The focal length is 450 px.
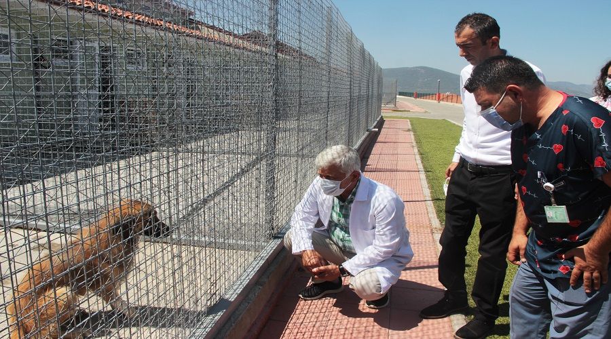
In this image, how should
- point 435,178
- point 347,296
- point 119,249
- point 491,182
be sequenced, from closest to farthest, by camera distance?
point 119,249 < point 491,182 < point 347,296 < point 435,178

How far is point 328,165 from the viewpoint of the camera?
313 centimetres

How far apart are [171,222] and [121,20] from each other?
3.00 feet

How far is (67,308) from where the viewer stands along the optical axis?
1.83 m

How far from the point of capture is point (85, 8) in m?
1.54

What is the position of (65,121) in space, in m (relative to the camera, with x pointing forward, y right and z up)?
(2.49, -1.31, 0.27)

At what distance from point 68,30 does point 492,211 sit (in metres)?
2.60

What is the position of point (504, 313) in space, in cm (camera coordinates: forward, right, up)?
(341, 150, -108)

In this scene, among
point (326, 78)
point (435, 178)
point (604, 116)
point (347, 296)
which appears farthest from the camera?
point (435, 178)

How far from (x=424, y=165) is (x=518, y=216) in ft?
24.7

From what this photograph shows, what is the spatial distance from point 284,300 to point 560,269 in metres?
2.14

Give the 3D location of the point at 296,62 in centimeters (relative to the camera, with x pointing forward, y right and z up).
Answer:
(401, -8, 94)

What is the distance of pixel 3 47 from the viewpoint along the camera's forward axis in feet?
5.14

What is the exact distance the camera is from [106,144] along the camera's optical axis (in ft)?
7.48

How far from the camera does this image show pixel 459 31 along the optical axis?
301 centimetres

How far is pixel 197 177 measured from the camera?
2.39 meters

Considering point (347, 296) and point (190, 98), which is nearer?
point (190, 98)

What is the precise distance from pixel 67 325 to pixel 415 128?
18.8 m

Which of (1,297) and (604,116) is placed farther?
(1,297)

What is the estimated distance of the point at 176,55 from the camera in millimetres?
2021

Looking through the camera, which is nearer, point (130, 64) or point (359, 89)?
point (130, 64)

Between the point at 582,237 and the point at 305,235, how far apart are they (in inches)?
76.3

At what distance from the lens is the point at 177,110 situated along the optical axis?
210 cm
